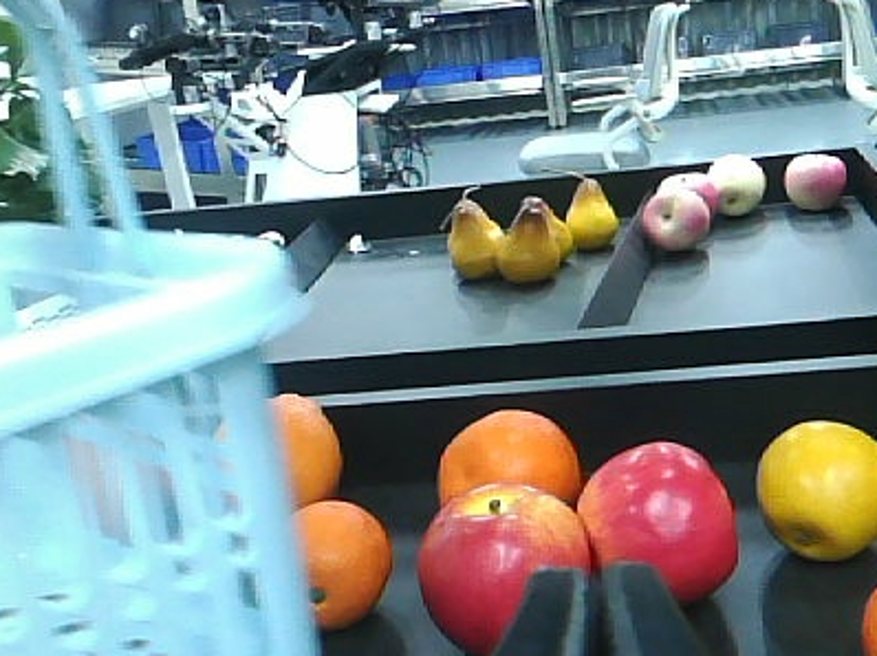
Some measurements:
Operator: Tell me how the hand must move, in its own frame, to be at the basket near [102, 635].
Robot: Left by 5.7 inches, then down by 4.5 inches, then forward by 6.9 inches
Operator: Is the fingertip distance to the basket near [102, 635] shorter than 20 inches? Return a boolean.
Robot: True
